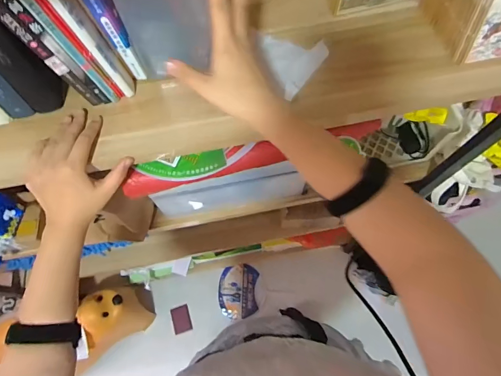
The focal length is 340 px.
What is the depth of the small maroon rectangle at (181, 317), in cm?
148.0
